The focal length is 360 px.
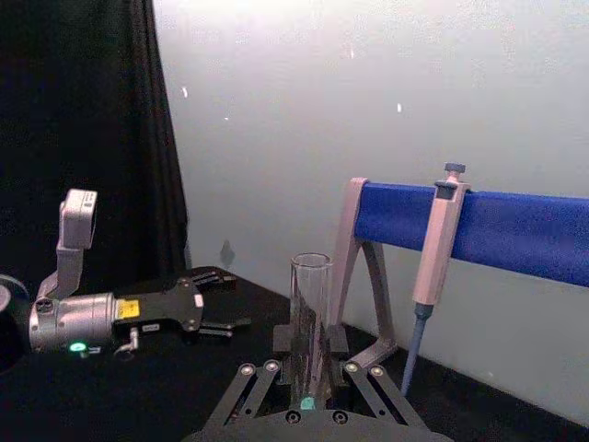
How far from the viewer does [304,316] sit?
0.459ft

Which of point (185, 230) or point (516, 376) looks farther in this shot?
point (185, 230)

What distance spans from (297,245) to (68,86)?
680 millimetres

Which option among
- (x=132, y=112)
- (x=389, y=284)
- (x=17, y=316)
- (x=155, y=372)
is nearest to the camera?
(x=17, y=316)

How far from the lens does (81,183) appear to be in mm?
905

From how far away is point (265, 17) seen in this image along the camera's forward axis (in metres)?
0.672

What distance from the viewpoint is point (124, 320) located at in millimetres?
390

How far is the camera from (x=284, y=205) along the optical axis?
72.3 cm

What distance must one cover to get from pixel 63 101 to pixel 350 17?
0.710 meters

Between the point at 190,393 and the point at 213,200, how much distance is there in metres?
0.535

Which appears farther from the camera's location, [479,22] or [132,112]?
[132,112]

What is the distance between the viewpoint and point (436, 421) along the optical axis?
411 mm

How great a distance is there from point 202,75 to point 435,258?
733mm

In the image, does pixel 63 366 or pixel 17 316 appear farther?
pixel 63 366

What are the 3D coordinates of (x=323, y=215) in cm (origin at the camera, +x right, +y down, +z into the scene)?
(5.5, -1.1, 65.0)

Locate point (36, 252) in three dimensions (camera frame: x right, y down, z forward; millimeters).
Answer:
(-610, 75, 856)

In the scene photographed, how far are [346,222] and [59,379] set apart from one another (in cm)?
44.8

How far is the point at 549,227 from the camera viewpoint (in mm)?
295

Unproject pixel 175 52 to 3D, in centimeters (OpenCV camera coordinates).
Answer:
(-30.2, -43.4, 92.8)

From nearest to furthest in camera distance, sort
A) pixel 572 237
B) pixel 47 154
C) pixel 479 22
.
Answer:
pixel 572 237, pixel 479 22, pixel 47 154

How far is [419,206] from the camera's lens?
38.4cm

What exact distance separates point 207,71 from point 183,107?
0.485 feet

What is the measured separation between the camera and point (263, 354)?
0.550 m
